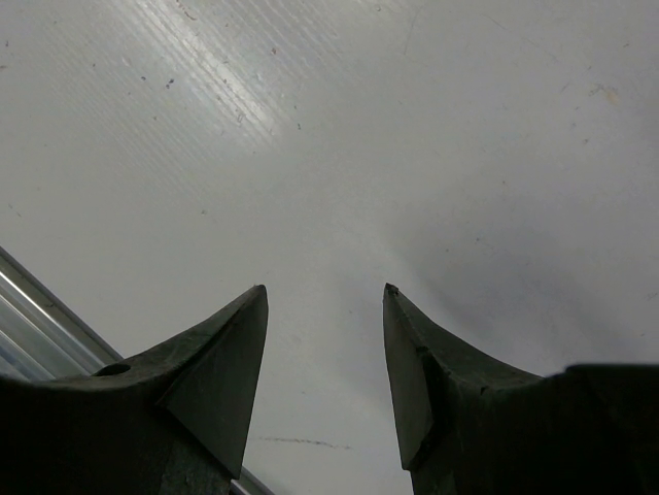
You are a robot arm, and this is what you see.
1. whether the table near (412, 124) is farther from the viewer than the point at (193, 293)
nope
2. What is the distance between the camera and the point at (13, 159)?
The camera is 25.8 cm from the point at (13, 159).
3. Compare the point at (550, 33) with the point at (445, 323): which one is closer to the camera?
Closer: the point at (550, 33)
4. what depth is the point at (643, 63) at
I'd say 18.3 cm.
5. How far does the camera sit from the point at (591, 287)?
22.1 cm from the camera.
